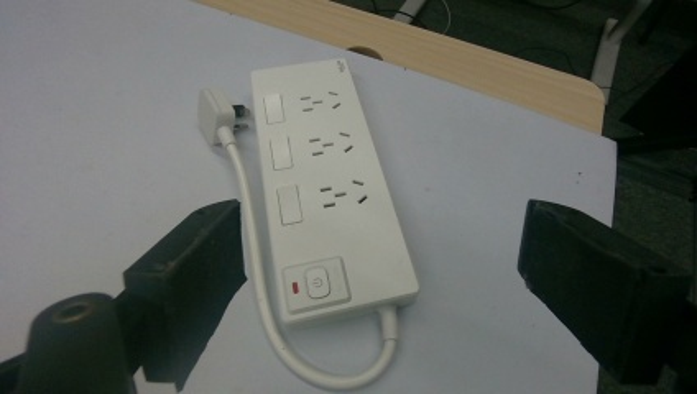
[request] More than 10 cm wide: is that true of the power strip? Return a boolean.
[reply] false
